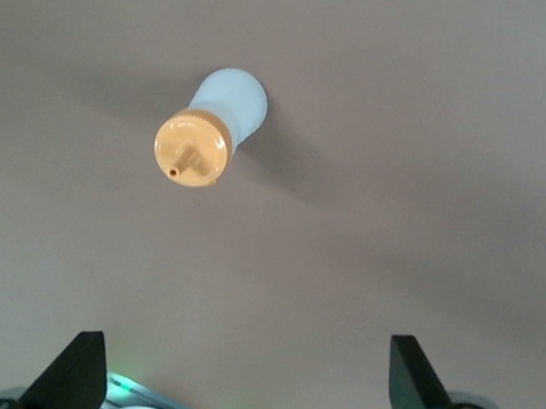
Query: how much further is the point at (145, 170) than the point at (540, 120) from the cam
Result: About 8.8 cm.
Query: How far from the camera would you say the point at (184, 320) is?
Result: About 60.1 cm.
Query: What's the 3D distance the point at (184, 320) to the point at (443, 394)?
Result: About 51.4 cm.
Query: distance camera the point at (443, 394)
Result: About 11.8 cm.
